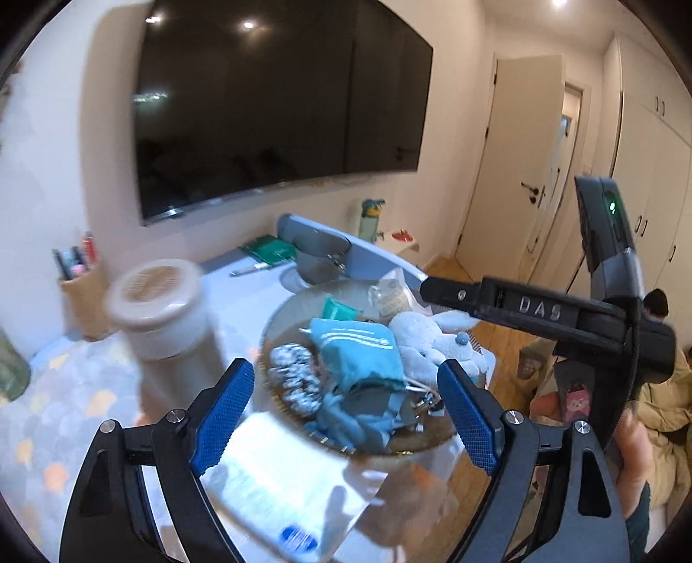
(1) How much is the distance from the pale blue plush rabbit at (427, 341) to the silver-grey scrunchie at (296, 376), in cm? Digits only.
Solution: 14.8
(2) how much deeper in the frame is the green booklet at (270, 249) than the large TV at (277, 108)
Give it in cm. Digits only.
Solution: 18.3
(3) How far from the green booklet at (270, 249) is the round ribbed plate at (302, 298), in cm? Digits only.
Solution: 25.3
